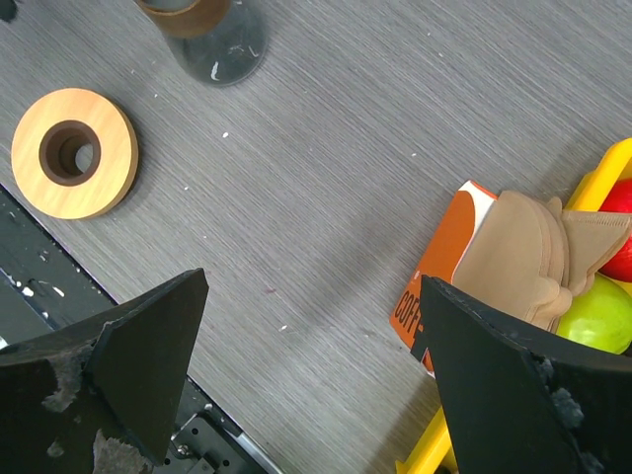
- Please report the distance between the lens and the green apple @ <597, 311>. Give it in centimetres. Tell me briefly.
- Somewhere near 26.0 centimetres.
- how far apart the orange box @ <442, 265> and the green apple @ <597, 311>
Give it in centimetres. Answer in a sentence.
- It's about 10.7 centimetres.
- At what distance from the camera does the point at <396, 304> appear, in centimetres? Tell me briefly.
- 34.0 centimetres.
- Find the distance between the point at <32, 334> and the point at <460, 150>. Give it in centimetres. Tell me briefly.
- Best guess: 44.3 centimetres.
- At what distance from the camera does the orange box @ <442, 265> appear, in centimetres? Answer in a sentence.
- I'd estimate 27.2 centimetres.
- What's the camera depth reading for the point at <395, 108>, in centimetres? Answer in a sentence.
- The point at <395, 108> sits about 34.2 centimetres away.
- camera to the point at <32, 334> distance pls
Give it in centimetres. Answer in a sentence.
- The camera is 37.7 centimetres from the point at <32, 334>.
